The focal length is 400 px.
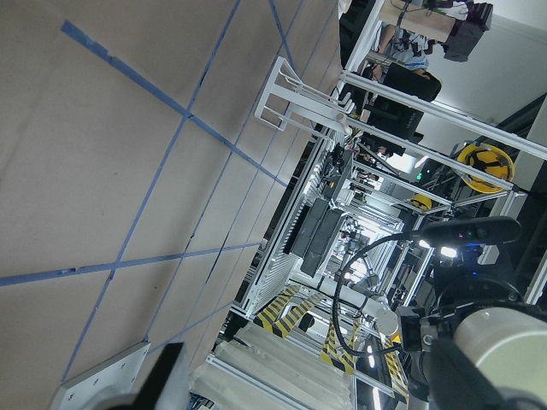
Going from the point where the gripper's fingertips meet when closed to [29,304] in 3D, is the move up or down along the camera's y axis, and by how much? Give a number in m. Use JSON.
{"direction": "down", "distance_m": 0.049}

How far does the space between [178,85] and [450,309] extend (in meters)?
0.41

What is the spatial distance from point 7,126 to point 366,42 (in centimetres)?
198.6

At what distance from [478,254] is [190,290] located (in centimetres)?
71.7

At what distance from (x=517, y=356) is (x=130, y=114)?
420 millimetres

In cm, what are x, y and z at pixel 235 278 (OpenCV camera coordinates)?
(-13.5, 24.0, 133.1)

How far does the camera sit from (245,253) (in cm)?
131.4

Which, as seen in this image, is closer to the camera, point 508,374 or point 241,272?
point 508,374

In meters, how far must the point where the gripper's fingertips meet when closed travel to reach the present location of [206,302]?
1.01

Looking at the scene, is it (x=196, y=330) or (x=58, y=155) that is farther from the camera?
(x=196, y=330)

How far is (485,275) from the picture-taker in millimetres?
339

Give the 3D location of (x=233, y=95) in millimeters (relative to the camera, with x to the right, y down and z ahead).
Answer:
(-73, -193, 687)

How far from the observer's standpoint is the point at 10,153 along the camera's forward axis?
32.5 centimetres

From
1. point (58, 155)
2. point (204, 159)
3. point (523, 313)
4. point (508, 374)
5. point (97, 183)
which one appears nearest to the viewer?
point (508, 374)

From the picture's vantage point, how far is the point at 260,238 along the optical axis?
1.44 m

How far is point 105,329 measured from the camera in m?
0.63

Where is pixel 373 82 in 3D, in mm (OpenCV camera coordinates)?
(345, -441, 1407)

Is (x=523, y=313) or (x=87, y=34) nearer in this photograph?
(x=523, y=313)

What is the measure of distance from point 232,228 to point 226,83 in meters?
0.48

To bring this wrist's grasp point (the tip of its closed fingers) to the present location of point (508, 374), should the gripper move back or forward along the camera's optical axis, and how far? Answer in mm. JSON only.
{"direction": "forward", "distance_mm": 55}

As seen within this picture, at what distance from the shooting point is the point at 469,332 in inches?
9.58

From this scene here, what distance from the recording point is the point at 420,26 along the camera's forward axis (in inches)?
77.13

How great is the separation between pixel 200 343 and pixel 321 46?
96.5 centimetres

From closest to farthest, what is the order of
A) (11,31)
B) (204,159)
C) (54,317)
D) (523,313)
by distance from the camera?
(523,313)
(11,31)
(54,317)
(204,159)

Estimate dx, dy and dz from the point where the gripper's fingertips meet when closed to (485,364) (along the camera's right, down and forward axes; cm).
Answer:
(10.3, 2.9, 5.7)

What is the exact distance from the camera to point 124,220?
0.54 meters

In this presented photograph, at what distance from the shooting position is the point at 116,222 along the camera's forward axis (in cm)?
52.1
